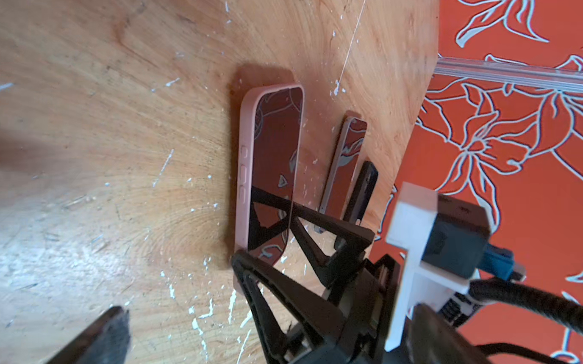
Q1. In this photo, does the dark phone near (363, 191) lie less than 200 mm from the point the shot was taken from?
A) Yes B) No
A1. B) No

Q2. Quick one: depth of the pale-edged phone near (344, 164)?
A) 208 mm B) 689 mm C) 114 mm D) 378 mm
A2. D) 378 mm

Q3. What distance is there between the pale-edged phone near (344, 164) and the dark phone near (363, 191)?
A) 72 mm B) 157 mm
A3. B) 157 mm

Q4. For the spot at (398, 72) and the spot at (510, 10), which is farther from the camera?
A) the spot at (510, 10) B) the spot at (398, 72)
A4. A) the spot at (510, 10)

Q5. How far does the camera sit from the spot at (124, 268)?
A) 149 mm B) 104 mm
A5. A) 149 mm

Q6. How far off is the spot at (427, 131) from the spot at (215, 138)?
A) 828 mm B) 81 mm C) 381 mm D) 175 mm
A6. A) 828 mm

